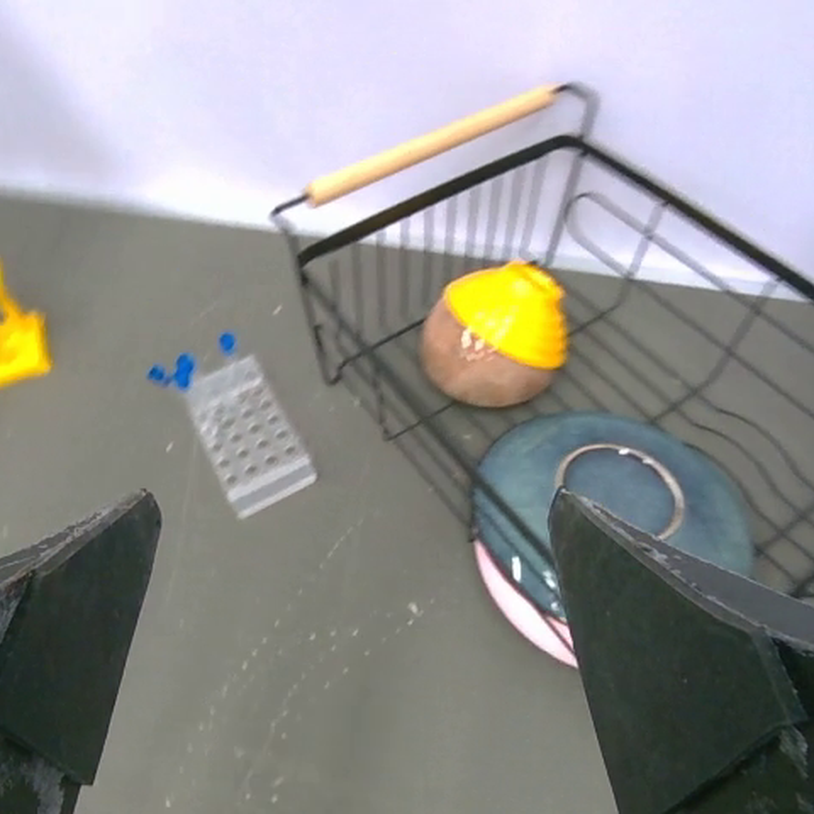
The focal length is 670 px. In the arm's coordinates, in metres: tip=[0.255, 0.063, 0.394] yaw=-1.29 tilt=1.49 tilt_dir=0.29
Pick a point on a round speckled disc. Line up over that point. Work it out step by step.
Round speckled disc: at (658, 484)
Where the gripper would land: (408, 759)
Offset right in the image ≈ 0.199 m
Offset up in the image ≈ 0.177 m
Image right, in the arm's axes = (cos(yaw), sin(yaw)) = (cos(-1.29), sin(-1.29)) = (0.277, -0.961)
Image up, in the arm's axes = (-sin(yaw), cos(yaw)) = (0.961, 0.277)
Move = offset right · image right + offset up · image up = 0.199 · (0.277, -0.961) + 0.177 · (0.961, 0.277) = (0.225, -0.142) m
New position = tip + move = (0.255, 0.063) + (0.225, -0.142) = (0.480, -0.079) m
Distance to move = √(0.225² + (-0.142)²) = 0.266 m
Lined up before moving (within 0.02 m)? 0.266 ≥ 0.02, so no
